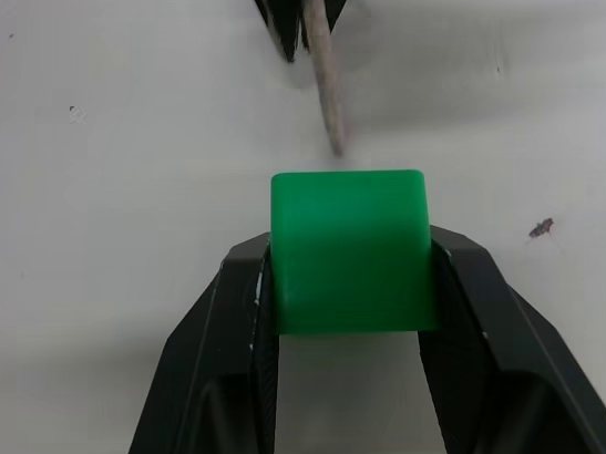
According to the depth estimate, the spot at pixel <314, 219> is 3.1 inches from the camera.
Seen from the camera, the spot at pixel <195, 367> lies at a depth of 2.5 inches.
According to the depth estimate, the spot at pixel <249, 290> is 2.7 inches from the camera.
